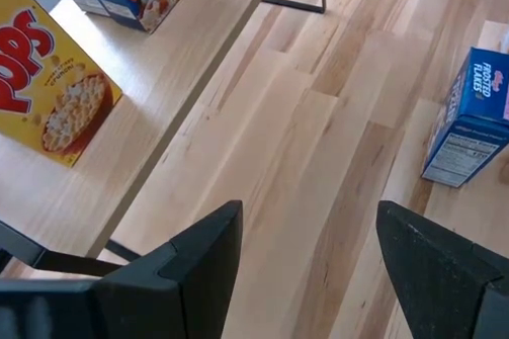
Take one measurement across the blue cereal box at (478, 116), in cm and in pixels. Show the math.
Actual size ≈ 12.7 cm
Edges: (459, 185), (496, 52)
Size in the image = sqrt((496 - 459)^2 + (185 - 52)^2) = 138 px
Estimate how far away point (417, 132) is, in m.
0.369
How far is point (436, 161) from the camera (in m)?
0.302
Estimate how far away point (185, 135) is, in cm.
41.4
